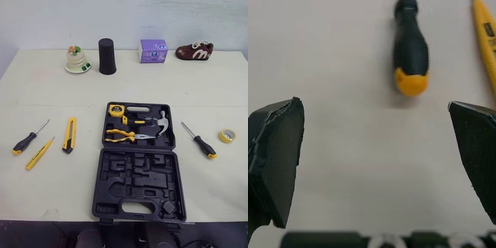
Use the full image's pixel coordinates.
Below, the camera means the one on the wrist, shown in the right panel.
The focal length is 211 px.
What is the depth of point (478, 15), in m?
0.184
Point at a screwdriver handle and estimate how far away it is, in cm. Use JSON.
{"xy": [410, 49], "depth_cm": 15.7}
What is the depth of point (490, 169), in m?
0.067
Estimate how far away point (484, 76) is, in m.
0.158
